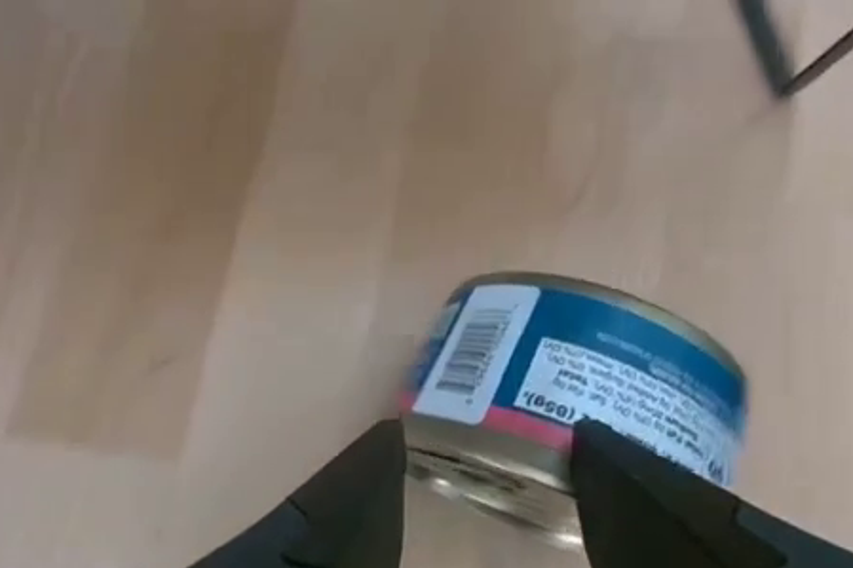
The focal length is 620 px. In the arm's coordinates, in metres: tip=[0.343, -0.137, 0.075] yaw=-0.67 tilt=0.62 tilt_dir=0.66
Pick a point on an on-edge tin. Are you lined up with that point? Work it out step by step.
On-edge tin: pixel (582, 401)
Going straight down, the gripper lands at: (491, 449)
Gap right in the picture ≈ 0.016 m
Gap up in the picture ≈ 0.009 m
Picture right, in the arm's axes = (cos(yaw), sin(yaw)) = (cos(-0.67), sin(-0.67)) = (0.784, -0.621)
Picture up, in the arm's axes = (-sin(yaw), cos(yaw)) = (0.621, 0.784)
Move = gap right * picture right + gap up * picture up = 0.016 * (0.784, -0.621) + 0.009 * (0.621, 0.784) = (0.018, -0.003) m
Target = tip + move = (0.343, -0.137) + (0.018, -0.003) = (0.361, -0.140) m
Length of the move = sqrt(0.018^2 + (-0.003)^2) = 0.018 m
Lined up (within 0.02 m)? 0.018 < 0.02, so yes
